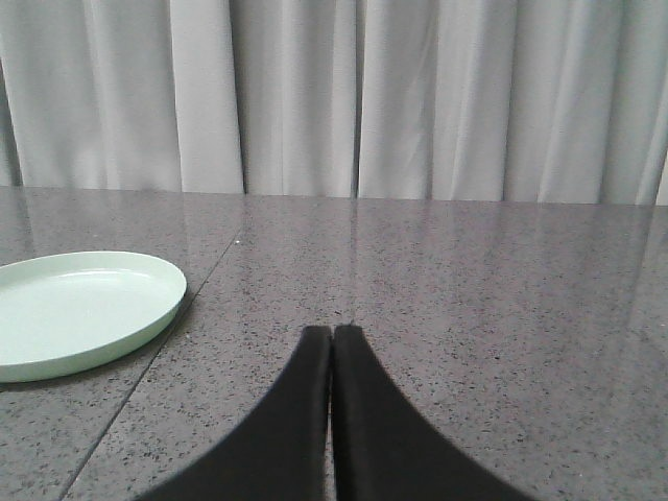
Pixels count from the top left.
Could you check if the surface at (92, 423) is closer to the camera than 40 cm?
yes

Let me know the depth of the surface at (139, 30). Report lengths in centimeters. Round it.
roughly 72 cm

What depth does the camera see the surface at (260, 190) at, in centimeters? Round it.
roughly 78 cm

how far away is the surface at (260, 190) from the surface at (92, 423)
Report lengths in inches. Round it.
roughly 20 in

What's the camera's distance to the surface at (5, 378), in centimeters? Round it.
roughly 32 cm

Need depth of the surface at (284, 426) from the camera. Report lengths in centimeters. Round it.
roughly 8 cm

